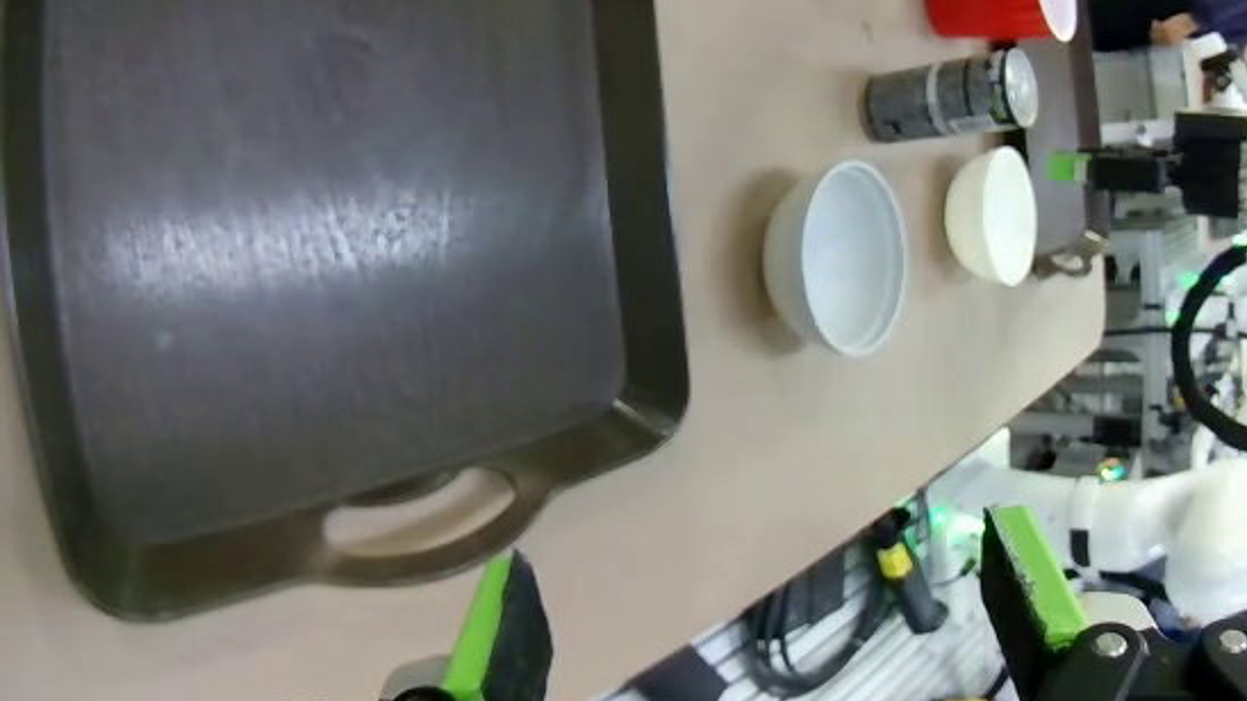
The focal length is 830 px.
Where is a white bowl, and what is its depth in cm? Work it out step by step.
Location: (836, 233)
Opposite edges: (835, 167), (835, 349)
Apparent span = 349 − 167 = 182 px
True span ≈ 10.5 cm
Depth = focal length × true span ÷ apparent span = 830 × 10.5 ÷ 182 = 47.9 cm
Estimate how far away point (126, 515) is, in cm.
22.3
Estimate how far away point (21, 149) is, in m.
0.20
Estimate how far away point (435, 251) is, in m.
0.33
